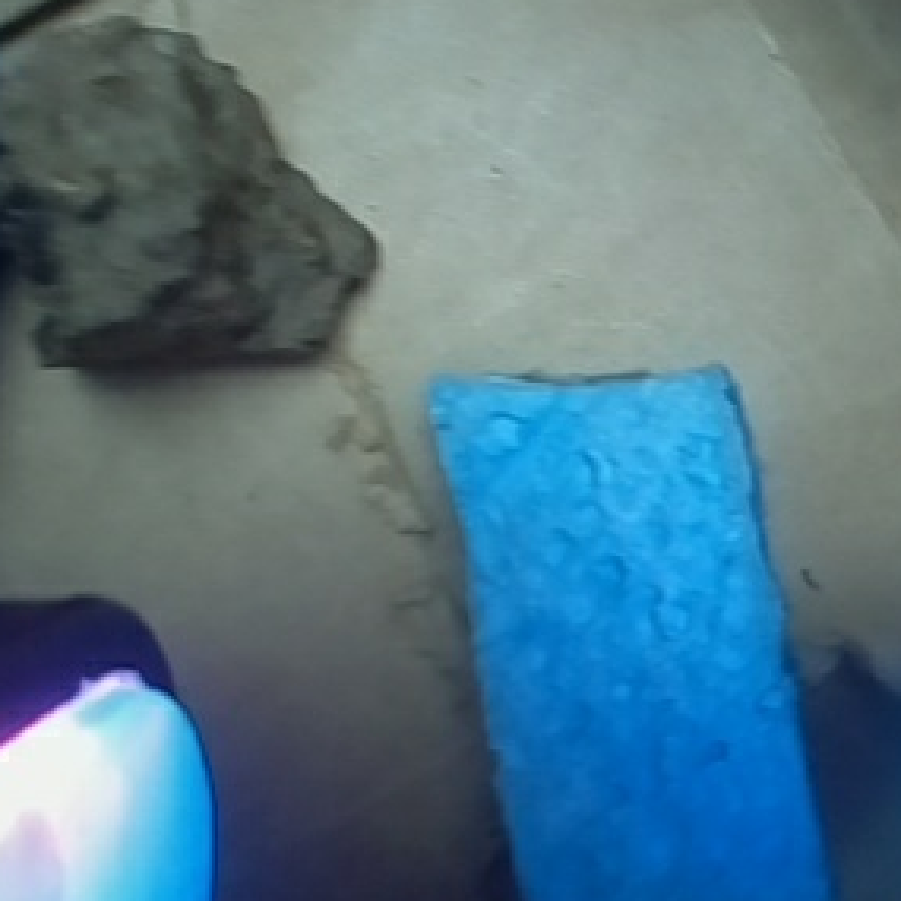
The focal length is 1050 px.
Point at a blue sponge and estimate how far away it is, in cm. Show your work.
Pixel: (637, 684)
Edge pixels: (492, 736), (790, 682)
Apparent span = √((790 − 492)² + (736 − 682)²) = 303 px
Actual span ≈ 2.6 cm
Depth = focal length × actual span / apparent span = 1050 × 2.6 / 303 = 9.0 cm
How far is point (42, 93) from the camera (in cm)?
8.5
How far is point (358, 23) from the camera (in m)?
0.12
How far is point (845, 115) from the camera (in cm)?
12.0
